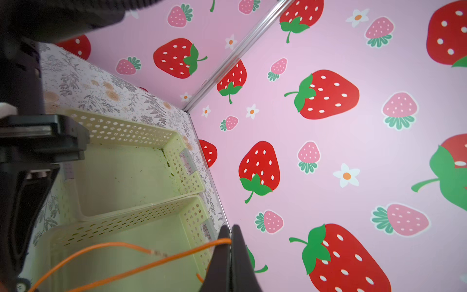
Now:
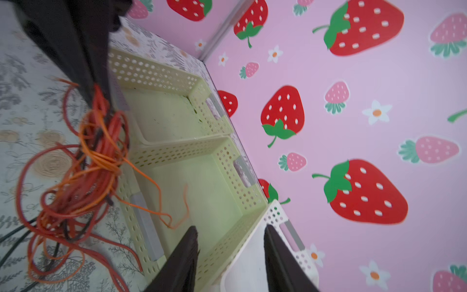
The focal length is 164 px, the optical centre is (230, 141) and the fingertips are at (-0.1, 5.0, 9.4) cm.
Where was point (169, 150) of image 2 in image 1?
[117, 220]
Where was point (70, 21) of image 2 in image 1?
out of view
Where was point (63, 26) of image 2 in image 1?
out of view
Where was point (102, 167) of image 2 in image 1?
out of view
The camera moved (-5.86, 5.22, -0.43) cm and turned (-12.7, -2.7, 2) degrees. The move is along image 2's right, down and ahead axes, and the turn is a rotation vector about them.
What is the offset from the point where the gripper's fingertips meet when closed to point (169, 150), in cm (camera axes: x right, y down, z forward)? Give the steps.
Same point in image 1: (117, 220)
Lens distortion: small, but non-square pixels can throw off triangulation
Depth ≈ 31.8 cm
Right of the camera ≈ -11.9 cm
Down from the camera ≈ 1.6 cm
From the fingertips = (right, down, depth) - fingertips = (-11.9, 1.6, 31.8) - (-0.1, 5.0, 9.4) = (-11.8, -3.4, 22.4) cm
Between the fingers? no
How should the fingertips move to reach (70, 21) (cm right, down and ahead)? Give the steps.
Same point in image 1: out of view, so can't triangulate
Depth ≈ 10.6 cm
Right of the camera ≈ -10.4 cm
Down from the camera ≈ -7.3 cm
From the fingertips = (right, down, depth) - fingertips = (-10.4, -7.3, 10.6) - (-0.1, 5.0, 9.4) = (-10.3, -12.3, 1.2) cm
Between the fingers? no
